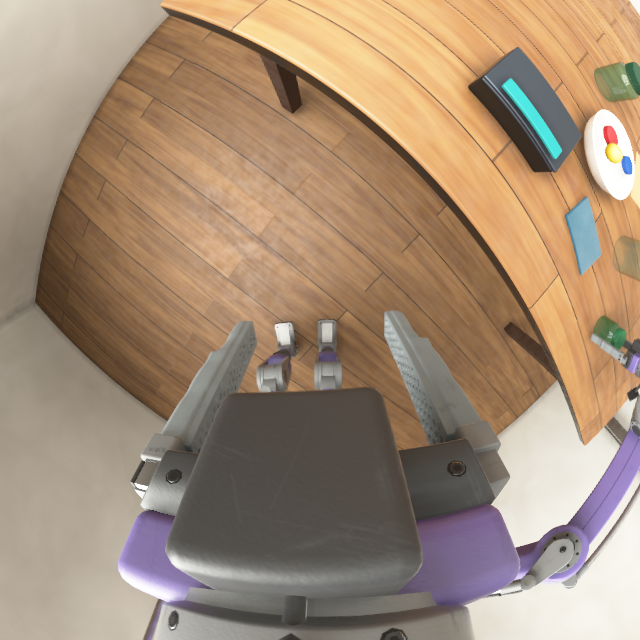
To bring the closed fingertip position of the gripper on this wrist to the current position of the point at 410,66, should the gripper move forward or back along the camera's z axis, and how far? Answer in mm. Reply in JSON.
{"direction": "forward", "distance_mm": 90}

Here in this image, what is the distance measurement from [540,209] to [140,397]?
2.10m

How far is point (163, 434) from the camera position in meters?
0.07

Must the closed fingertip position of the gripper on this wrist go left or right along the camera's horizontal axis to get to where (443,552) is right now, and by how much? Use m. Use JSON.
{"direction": "right", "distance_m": 0.023}

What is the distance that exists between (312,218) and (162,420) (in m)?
1.59

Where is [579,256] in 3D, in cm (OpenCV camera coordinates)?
(51.1, -12.5, 35.5)

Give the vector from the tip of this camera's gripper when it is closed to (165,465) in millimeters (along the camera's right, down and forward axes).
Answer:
(-39, 33, -113)

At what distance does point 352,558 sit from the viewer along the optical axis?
2.1 cm

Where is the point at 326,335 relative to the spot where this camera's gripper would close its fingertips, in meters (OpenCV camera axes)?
(0.030, 0.066, 1.090)

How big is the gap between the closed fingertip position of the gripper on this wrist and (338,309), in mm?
1089

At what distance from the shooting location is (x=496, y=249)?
37.0 centimetres

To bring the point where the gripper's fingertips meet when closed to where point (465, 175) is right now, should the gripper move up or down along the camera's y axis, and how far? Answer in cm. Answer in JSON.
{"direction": "up", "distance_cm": 21.9}

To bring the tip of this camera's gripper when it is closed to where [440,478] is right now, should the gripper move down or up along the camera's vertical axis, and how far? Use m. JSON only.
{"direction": "down", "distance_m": 0.030}

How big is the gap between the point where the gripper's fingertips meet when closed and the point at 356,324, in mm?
1128

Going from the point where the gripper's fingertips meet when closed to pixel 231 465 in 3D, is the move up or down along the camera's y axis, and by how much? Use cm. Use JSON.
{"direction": "down", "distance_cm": 1.6}

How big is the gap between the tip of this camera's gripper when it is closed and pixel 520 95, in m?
0.41

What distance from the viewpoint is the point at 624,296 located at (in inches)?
15.39

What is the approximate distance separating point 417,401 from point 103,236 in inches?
63.43

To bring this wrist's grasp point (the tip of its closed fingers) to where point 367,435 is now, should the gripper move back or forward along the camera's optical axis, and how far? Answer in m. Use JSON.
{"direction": "back", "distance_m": 0.130}

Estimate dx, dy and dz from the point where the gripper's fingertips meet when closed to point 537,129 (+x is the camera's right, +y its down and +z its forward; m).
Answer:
(0.298, -0.265, 0.054)
